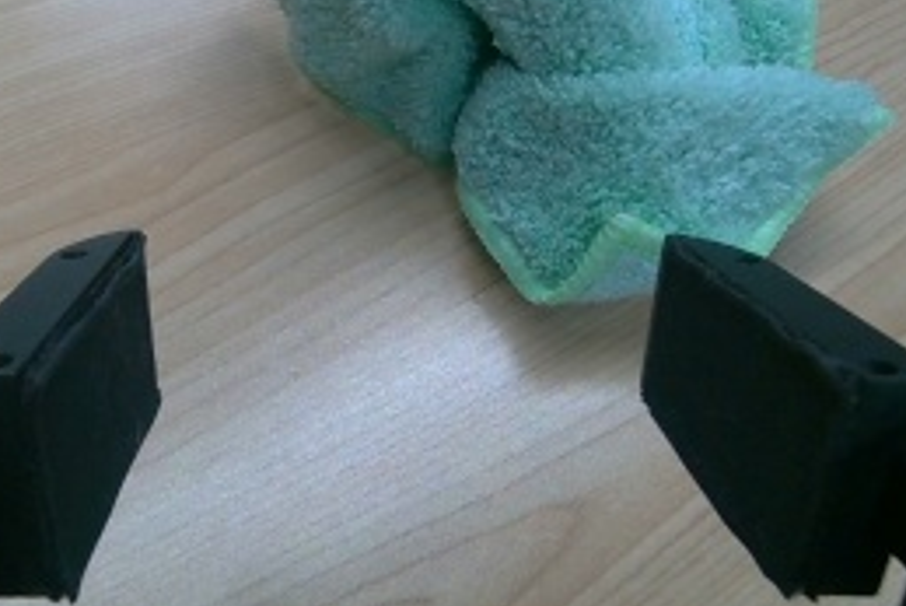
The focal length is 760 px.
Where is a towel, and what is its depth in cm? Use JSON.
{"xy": [589, 68], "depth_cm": 16.1}
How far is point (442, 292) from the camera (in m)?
0.189
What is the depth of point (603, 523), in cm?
16.1
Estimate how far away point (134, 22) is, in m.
0.236
